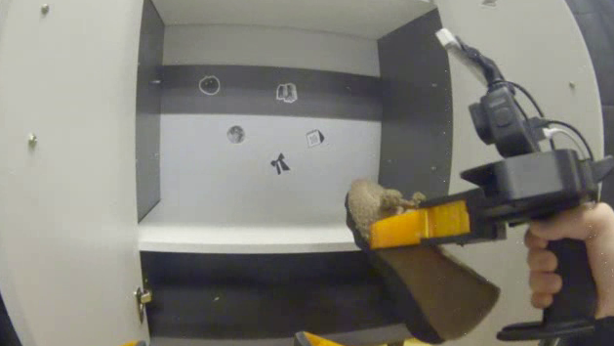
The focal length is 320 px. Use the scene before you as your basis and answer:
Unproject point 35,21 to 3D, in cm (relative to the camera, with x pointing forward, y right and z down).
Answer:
(11.0, -14.8, -11.0)

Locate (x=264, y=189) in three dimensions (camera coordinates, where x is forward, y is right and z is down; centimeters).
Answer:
(65.6, -9.1, 3.9)

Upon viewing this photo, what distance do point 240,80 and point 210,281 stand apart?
1.587 ft

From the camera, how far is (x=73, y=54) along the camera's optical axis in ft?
0.543

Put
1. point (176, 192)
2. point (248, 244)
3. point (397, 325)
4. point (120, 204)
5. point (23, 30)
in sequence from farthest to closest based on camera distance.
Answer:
point (176, 192) → point (397, 325) → point (248, 244) → point (120, 204) → point (23, 30)

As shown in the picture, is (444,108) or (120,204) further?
(444,108)

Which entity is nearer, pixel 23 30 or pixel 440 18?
pixel 23 30

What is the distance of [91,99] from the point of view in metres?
0.206

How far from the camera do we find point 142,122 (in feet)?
1.427

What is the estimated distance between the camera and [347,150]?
27.74 inches

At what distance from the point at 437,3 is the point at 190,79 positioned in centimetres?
53.3

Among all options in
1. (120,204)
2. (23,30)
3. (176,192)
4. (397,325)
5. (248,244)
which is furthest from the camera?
(176,192)

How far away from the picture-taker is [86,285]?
187 mm

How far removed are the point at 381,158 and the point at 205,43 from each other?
0.483 meters

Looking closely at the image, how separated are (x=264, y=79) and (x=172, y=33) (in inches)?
9.11

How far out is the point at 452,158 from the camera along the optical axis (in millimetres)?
475

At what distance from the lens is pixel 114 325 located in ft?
0.771

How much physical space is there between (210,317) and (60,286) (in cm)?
35.9

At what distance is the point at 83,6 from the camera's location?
16.6 centimetres

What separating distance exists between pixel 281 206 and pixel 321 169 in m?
0.127

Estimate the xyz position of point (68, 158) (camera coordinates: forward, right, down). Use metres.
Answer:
(0.171, -0.164, -0.014)

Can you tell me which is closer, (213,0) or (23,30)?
(23,30)

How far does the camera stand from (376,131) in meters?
0.722
